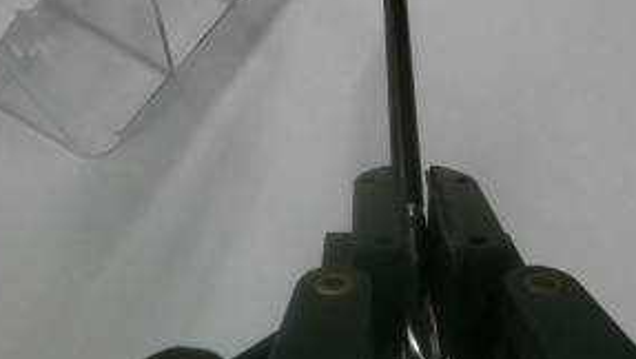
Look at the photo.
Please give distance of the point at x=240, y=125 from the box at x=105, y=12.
67 millimeters or so.
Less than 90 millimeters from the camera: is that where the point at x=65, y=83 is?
no
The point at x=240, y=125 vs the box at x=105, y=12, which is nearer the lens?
The box at x=105, y=12 is nearer.
